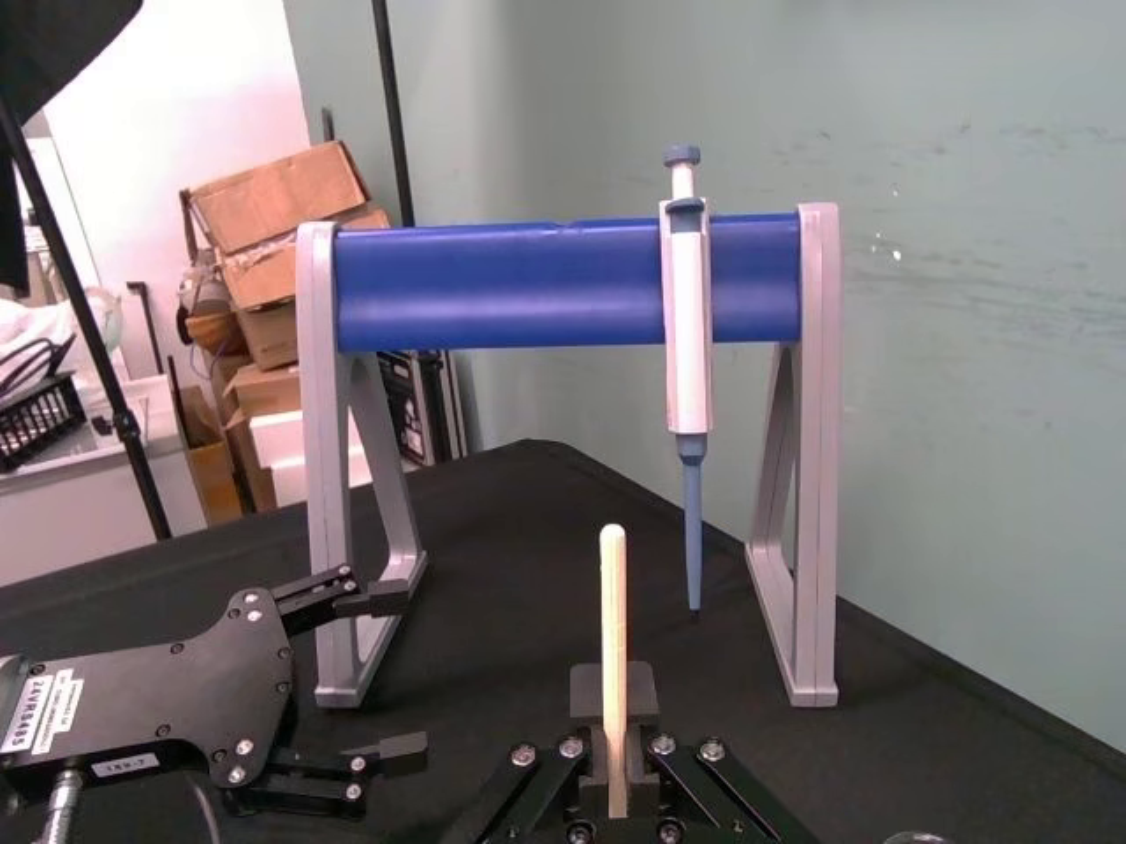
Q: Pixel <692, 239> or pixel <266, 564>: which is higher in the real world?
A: Pixel <692, 239>.
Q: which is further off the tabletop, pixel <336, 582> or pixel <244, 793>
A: Pixel <336, 582>.
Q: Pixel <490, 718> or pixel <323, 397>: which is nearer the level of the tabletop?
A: Pixel <490, 718>.
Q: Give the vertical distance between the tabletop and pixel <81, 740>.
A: 11.5 cm.
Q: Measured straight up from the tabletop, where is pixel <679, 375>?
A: 19.6 cm.
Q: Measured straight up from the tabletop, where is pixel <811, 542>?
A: 9.7 cm.
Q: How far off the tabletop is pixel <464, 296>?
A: 23.3 cm.
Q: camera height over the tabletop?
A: 30.6 cm.
